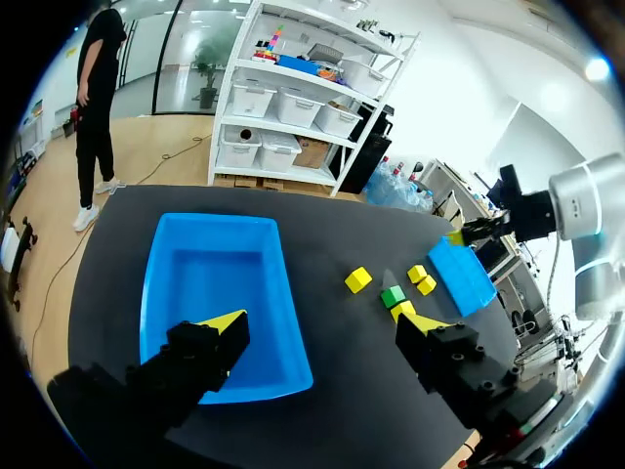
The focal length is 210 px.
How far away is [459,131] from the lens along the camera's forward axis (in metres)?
2.074

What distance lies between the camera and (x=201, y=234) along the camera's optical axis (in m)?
0.262

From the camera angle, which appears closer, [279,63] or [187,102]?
[279,63]

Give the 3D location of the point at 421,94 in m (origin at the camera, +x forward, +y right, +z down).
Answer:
(1.662, 1.097, -1.601)

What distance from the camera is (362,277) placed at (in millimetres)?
345

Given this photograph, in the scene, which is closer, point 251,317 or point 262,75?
point 251,317

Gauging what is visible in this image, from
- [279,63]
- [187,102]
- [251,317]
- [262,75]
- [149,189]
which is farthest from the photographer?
[187,102]

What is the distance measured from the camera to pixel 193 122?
6.035ft

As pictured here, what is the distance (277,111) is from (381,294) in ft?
4.646

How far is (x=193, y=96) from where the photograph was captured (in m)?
1.741

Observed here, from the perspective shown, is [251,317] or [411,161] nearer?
[251,317]

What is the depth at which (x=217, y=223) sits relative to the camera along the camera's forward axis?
0.256 meters

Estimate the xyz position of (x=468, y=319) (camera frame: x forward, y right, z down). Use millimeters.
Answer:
(430, 403, 223)

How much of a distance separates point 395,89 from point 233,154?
1694mm

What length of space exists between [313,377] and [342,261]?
222 millimetres

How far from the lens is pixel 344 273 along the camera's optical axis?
375 millimetres

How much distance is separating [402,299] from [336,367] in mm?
179

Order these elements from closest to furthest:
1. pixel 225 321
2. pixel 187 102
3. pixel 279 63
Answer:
pixel 225 321 → pixel 279 63 → pixel 187 102

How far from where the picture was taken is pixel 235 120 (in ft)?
3.568

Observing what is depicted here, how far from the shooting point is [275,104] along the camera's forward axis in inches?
49.48

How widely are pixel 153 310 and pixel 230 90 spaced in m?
1.458

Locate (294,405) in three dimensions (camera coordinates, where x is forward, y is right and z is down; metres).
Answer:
(0.193, -0.035, 0.209)

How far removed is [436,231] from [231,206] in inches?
26.86
